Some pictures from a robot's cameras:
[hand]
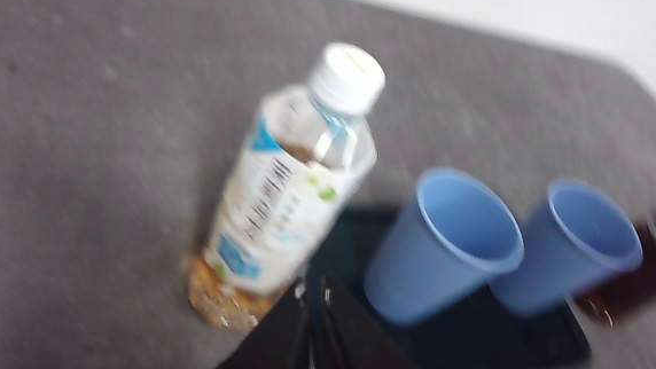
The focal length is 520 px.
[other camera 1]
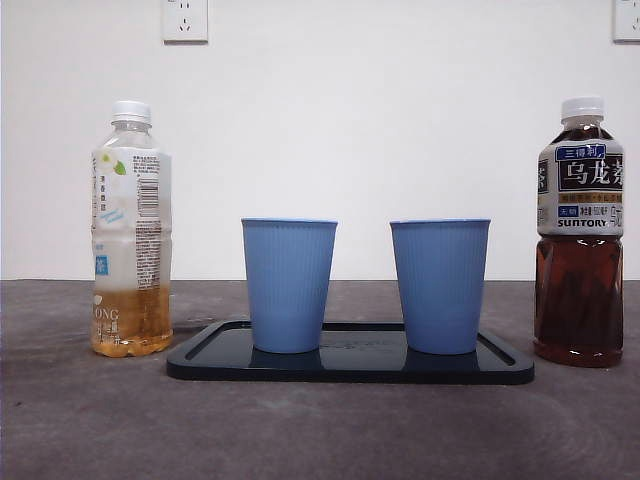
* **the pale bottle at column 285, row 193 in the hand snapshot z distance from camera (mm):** 264
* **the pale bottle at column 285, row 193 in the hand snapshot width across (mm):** 65
